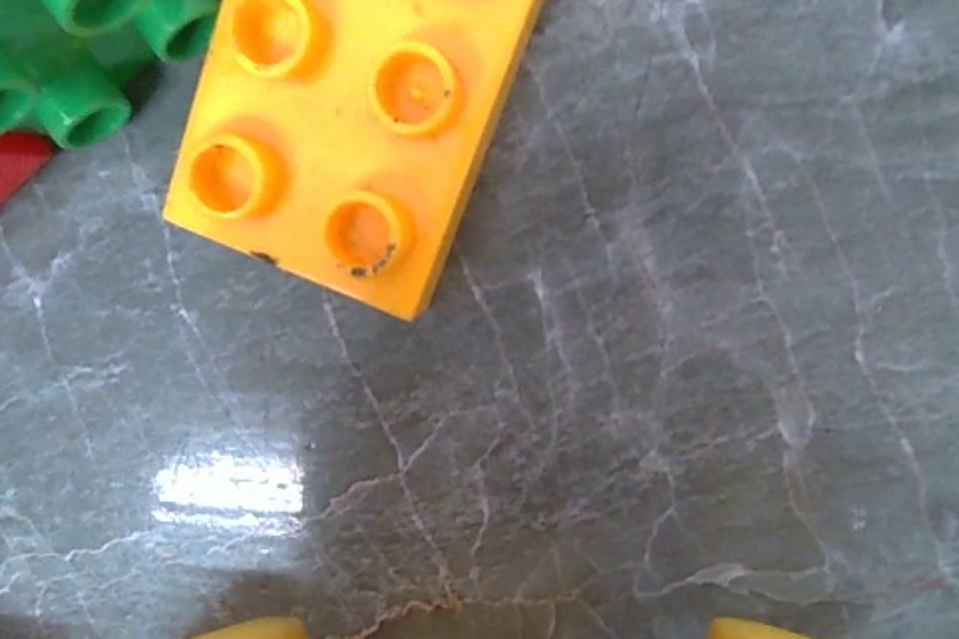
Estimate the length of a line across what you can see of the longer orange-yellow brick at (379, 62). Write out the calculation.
Real span: about 3.2 cm
Edge pixels: (221, 2), (502, 110)
Apparent span = sqrt((502 - 221)^2 + (110 - 2)^2) = 301 px
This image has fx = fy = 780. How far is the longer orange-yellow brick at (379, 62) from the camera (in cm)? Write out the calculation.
Distance = focal length * real span / apparent span = 780 * 3.2 / 301 = 8.3 cm
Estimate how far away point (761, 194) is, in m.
0.091
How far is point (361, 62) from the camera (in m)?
0.083
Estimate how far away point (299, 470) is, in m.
0.105
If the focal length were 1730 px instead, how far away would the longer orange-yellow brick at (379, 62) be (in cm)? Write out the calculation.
Distance = focal length * real span / apparent span = 1730 * 3.2 / 301 = 18.4 cm
